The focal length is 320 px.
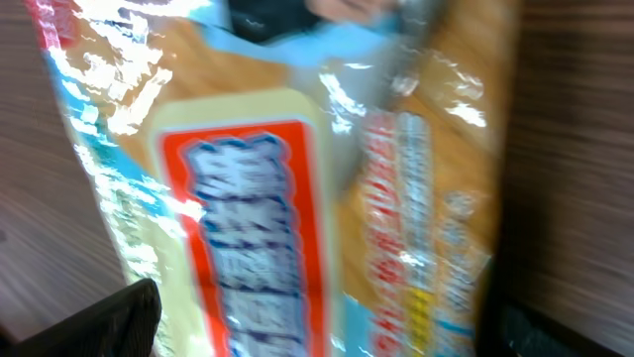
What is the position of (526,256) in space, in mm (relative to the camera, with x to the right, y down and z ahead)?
(58, 21, 87)

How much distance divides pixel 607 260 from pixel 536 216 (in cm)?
1.8

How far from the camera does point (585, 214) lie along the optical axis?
78 millimetres

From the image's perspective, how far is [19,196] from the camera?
0.815ft

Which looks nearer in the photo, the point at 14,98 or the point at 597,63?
the point at 597,63

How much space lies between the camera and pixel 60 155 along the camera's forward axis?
20.0 centimetres

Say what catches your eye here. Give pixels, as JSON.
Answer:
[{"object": "big crinkly snack bag", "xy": [249, 228]}]

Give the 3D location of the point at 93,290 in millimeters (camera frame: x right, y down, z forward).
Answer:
(-156, 79, 225)

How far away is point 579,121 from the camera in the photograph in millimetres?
74

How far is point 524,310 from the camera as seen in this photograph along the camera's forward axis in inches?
2.85

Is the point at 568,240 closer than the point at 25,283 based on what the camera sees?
Yes

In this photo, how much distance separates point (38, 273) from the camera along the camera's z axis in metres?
0.270

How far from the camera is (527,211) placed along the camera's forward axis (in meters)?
0.084

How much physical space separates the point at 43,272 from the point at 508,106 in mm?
344

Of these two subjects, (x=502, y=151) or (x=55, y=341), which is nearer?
(x=55, y=341)

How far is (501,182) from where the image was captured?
3.36 inches
